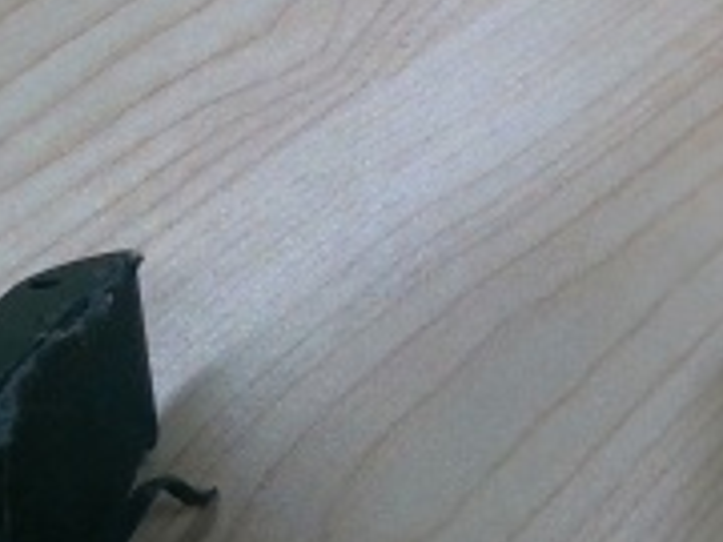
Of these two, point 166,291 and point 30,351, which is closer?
point 30,351

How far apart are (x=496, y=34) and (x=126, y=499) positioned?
82 mm

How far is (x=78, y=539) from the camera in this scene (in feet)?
0.244

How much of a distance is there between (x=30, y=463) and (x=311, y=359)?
0.139ft

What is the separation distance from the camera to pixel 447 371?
0.340 feet

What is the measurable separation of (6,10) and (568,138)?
8.4cm

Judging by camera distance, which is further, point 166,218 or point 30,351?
point 166,218

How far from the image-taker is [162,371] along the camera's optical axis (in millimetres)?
106

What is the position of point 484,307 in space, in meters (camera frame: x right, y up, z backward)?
(0.015, -0.005, -0.107)

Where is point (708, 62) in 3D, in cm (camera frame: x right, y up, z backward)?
(5.0, 3.0, -12.3)

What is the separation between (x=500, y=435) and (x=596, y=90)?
0.053 meters

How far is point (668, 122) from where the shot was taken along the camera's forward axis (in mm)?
119

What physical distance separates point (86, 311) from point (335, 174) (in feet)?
0.156

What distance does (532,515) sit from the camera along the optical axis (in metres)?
0.095

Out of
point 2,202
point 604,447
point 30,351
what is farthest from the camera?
point 2,202

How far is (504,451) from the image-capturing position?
9.8cm

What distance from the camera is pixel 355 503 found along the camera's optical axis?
9.7 centimetres

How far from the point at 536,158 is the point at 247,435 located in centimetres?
5.3

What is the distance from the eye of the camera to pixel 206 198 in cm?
11.7

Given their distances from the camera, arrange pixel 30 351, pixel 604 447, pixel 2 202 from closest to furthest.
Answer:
pixel 30 351
pixel 604 447
pixel 2 202

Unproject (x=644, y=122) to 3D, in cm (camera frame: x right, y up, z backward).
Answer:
(3.9, 2.0, -11.9)

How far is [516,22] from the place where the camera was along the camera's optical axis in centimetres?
12.8
